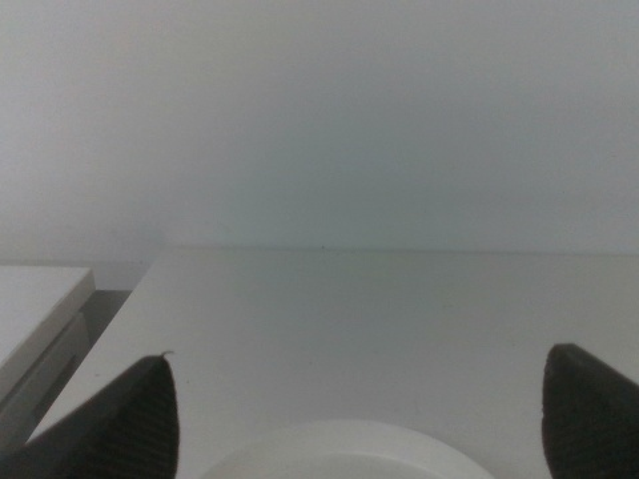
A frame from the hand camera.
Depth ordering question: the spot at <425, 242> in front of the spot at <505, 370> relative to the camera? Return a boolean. False
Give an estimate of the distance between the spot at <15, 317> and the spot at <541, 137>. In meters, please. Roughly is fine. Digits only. 0.51
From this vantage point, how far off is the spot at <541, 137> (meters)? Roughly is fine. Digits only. 0.59
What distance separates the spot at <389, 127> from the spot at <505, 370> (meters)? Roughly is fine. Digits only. 0.26
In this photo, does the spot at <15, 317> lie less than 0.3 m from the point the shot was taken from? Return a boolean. False
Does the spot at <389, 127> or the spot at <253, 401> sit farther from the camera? spot at <389, 127>
